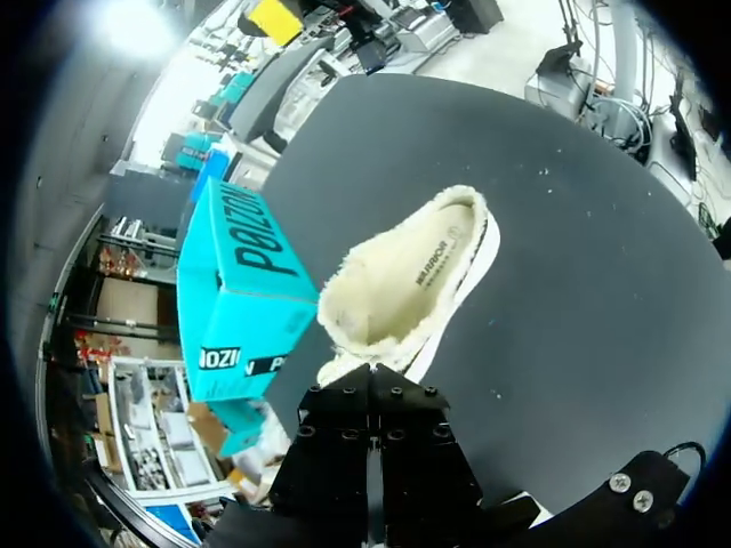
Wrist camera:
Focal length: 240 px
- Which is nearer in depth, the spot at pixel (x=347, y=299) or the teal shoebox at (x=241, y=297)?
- the spot at pixel (x=347, y=299)
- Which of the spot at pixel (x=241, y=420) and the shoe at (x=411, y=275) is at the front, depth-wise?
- the shoe at (x=411, y=275)
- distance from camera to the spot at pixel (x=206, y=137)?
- ~120.3cm
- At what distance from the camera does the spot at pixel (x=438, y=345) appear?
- ~24.3cm
